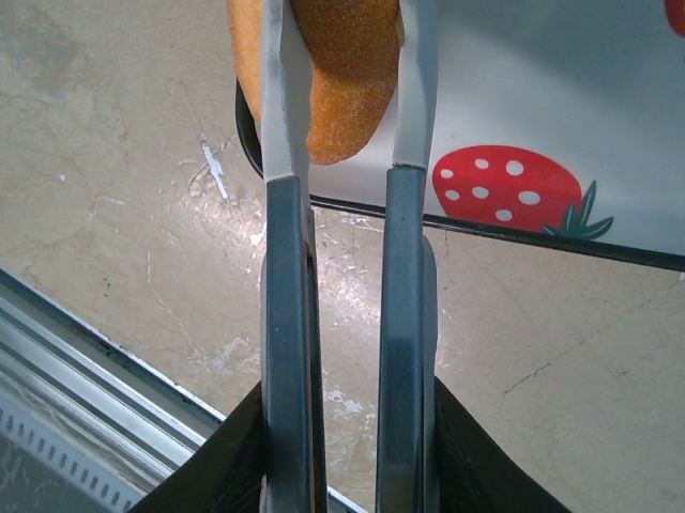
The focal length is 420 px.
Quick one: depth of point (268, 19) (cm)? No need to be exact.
10 centimetres
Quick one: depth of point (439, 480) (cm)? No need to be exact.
8 centimetres
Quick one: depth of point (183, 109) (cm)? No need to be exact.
23 centimetres
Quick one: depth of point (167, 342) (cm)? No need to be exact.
28 centimetres
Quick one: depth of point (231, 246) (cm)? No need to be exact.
25 centimetres
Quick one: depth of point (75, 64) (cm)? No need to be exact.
24 centimetres
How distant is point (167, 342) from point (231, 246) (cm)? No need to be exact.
9 centimetres
